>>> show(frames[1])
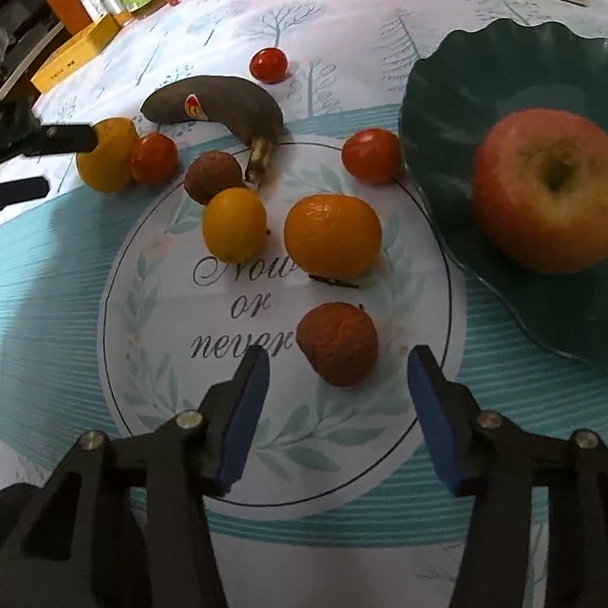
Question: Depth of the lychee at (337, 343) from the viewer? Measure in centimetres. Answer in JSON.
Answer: {"answer_cm": 11.7}

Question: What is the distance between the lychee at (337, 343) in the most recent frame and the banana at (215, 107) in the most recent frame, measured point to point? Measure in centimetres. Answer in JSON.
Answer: {"answer_cm": 16.7}

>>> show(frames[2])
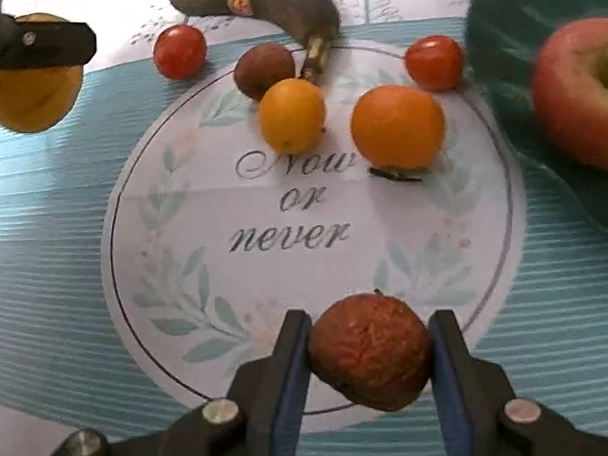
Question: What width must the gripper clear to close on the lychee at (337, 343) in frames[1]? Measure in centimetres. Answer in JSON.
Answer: {"answer_cm": 2.7}

